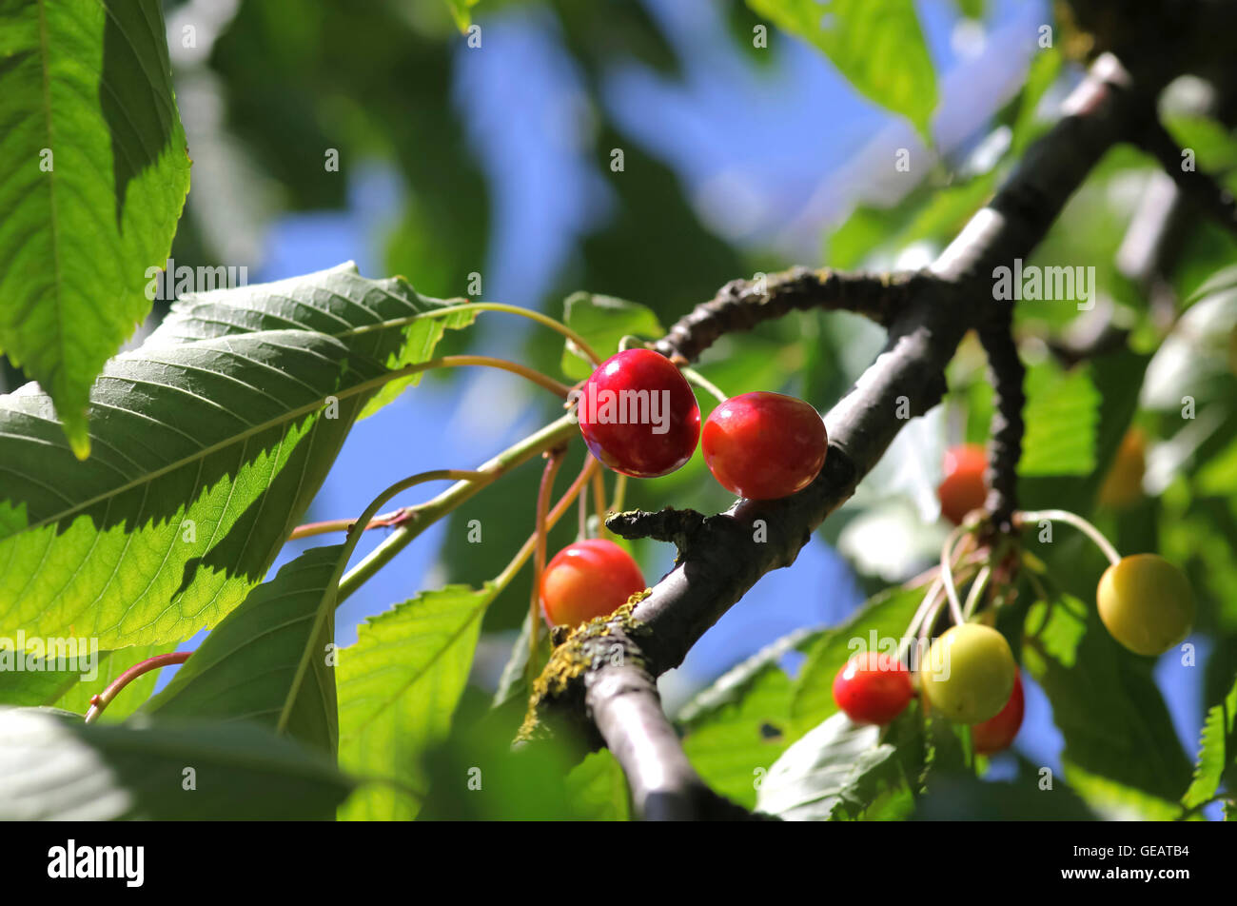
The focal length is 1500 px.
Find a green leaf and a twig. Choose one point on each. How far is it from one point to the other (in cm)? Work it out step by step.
Green leaf: pixel (404, 693), depth ≈ 24.4 cm
Twig: pixel (782, 302), depth ≈ 24.3 cm
Offset in the image plane ≈ 8.8 cm
Depth offset = 24.4 - 24.3 = 0.1 cm
Straight-line distance = √(offset in the image plane² + depth offset²) = √(8.8² + 0.1²) = 8.8 cm
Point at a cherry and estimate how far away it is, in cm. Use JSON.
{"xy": [638, 414], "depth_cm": 20.3}
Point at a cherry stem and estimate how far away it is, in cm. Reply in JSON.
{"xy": [486, 307], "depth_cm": 24.9}
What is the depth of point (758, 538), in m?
0.190
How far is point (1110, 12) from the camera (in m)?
0.303
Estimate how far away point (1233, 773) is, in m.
0.224
